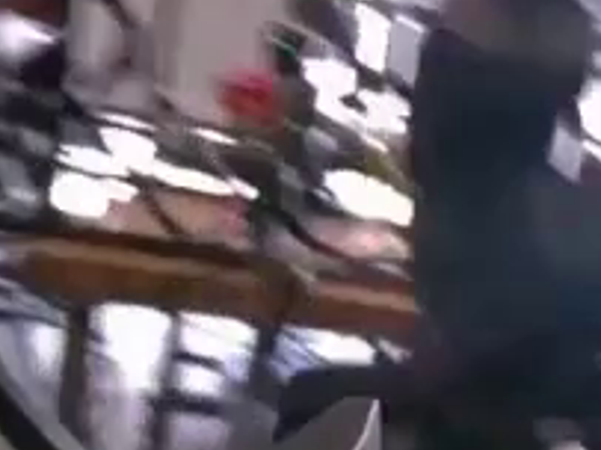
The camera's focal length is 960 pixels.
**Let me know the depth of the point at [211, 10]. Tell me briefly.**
Estimated at 116.2 inches.

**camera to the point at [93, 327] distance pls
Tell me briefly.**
Roughly 68.2 inches from the viewpoint.

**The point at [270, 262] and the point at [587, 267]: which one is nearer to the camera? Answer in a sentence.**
It's the point at [587, 267].

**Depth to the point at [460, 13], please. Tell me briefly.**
Maybe 12.8 inches.

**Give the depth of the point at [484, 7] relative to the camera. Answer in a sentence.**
The point at [484, 7] sits about 12.9 inches away.

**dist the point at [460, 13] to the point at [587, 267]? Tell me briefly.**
Best guess: 3.8 inches.

